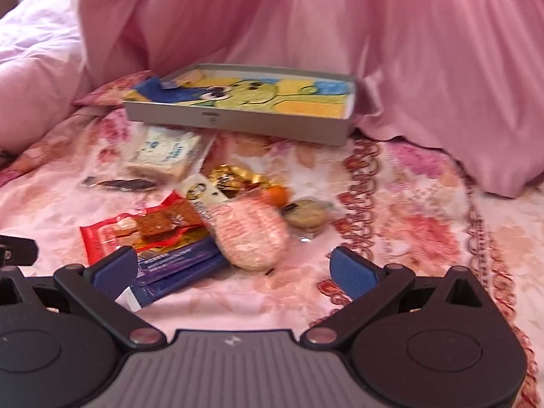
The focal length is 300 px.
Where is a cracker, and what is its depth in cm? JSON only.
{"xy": [252, 233], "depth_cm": 28.3}
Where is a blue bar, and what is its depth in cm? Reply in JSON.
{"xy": [174, 269], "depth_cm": 26.1}
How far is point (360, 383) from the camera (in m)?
0.039
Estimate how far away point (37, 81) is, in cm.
45.8
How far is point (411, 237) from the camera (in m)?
0.295
